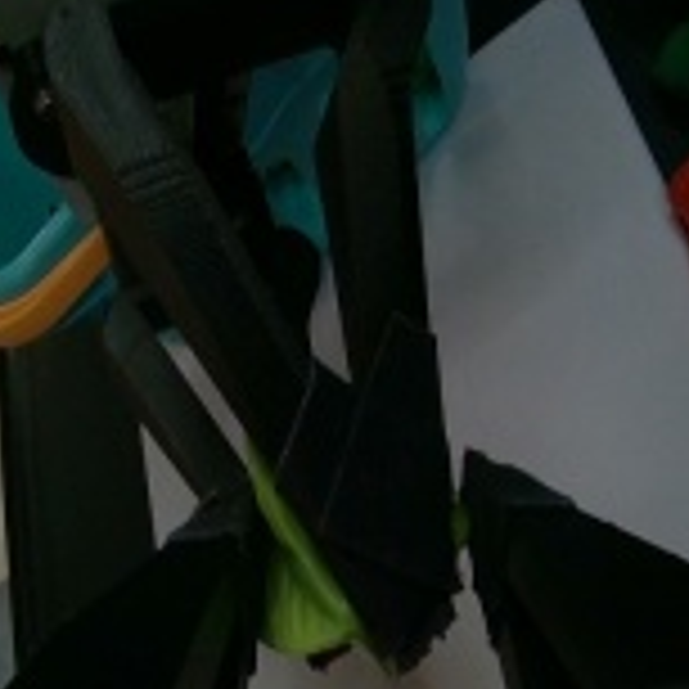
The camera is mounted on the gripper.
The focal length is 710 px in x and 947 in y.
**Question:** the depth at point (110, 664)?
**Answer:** 3.2 in

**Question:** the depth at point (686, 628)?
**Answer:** 3.2 in

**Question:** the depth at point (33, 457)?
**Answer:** 18.0 in

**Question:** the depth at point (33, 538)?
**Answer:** 17.1 in

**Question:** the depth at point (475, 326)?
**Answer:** 13.6 in

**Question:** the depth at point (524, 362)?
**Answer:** 12.9 in

